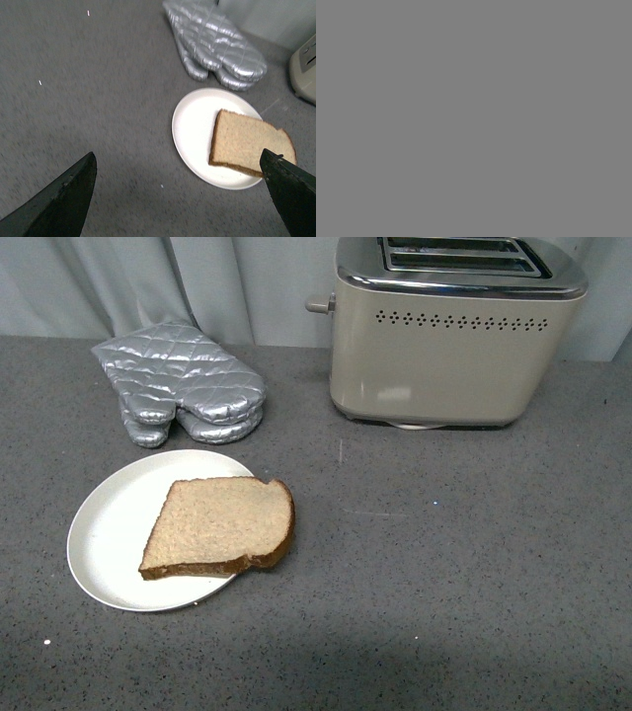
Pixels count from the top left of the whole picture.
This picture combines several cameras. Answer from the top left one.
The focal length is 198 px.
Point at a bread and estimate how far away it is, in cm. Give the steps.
Position in the image: (247, 143)
Edge pixels: (212, 136), (295, 158)
Size in the image = sqrt((295 - 212)**2 + (158 - 136)**2) = 86 px
Actual size ~ 14.2 cm
Distance = focal length * actual size / size in the image = 198 * 14.2 / 86 = 32.7 cm
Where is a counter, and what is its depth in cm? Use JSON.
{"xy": [89, 74], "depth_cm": 36.3}
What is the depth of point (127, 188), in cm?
27.6
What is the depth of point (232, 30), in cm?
46.7
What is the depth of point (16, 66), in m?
0.338
